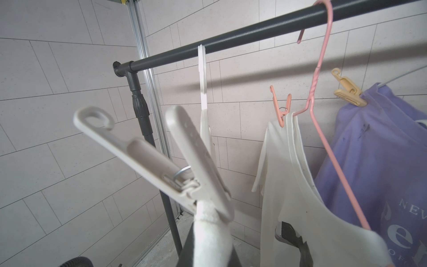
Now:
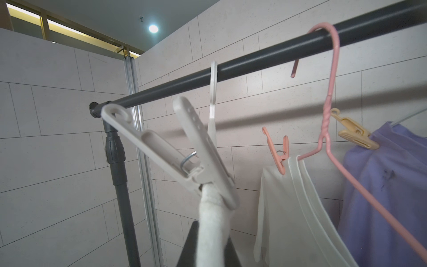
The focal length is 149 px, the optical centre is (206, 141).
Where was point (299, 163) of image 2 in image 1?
[294, 118]
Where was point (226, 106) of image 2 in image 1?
[236, 60]
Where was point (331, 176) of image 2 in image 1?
[326, 128]
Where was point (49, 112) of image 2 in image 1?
[70, 69]
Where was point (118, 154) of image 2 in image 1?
[144, 110]
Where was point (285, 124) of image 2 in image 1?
[292, 81]
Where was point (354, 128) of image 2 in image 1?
[349, 87]
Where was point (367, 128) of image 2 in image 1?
[364, 86]
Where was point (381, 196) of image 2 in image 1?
[357, 144]
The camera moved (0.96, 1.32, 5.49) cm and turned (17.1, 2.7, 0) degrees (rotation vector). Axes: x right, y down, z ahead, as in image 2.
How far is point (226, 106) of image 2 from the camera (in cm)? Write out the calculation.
In image 1: (236, 60)
Lens distortion: small, but non-square pixels can throw off triangulation
Estimated depth ≈ 41.9 cm
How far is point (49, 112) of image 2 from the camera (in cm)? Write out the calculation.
In image 1: (70, 69)
Lens distortion: small, but non-square pixels can throw off triangulation
Estimated depth ≈ 44.3 cm
